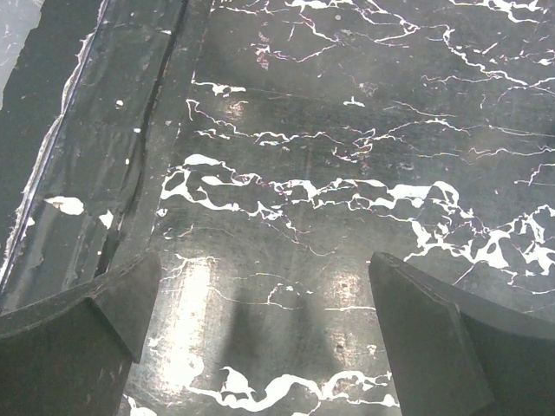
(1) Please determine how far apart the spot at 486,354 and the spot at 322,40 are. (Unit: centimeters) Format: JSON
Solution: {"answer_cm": 29.8}
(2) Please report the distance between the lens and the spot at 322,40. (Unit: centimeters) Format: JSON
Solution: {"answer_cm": 31.7}
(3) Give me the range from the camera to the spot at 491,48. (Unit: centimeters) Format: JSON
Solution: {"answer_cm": 31.6}
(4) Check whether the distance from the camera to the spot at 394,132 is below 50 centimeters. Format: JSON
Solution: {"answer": true}
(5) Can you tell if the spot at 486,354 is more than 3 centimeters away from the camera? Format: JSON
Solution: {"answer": true}
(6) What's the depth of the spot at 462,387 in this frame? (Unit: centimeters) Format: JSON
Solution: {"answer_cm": 8.0}
